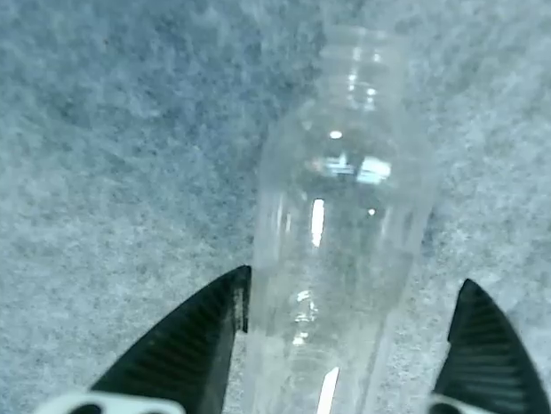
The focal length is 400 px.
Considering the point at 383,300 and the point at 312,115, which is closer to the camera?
the point at 312,115

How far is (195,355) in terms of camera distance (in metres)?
0.091

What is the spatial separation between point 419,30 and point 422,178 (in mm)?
39

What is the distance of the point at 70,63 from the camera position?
11.1 centimetres

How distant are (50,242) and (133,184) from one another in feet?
0.130

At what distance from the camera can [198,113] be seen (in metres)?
0.114

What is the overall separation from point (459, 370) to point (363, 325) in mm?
50

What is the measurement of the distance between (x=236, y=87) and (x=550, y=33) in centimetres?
8.1

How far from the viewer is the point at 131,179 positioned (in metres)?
0.125

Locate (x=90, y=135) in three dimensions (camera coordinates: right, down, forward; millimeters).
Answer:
(-54, -21, 120)

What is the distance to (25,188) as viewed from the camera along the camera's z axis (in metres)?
0.130

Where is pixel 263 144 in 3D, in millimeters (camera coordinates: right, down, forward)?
(-3, -18, 116)

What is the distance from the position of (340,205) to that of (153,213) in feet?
0.197

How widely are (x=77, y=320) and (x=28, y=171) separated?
60 millimetres

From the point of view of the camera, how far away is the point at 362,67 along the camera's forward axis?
0.343 ft

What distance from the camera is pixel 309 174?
11.1 cm

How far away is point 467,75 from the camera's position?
0.338 feet

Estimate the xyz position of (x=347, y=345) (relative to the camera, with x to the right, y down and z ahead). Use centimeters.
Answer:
(2.4, 4.6, 13.4)

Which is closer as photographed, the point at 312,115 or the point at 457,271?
the point at 312,115

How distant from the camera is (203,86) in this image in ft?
0.362

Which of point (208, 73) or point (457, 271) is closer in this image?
point (208, 73)
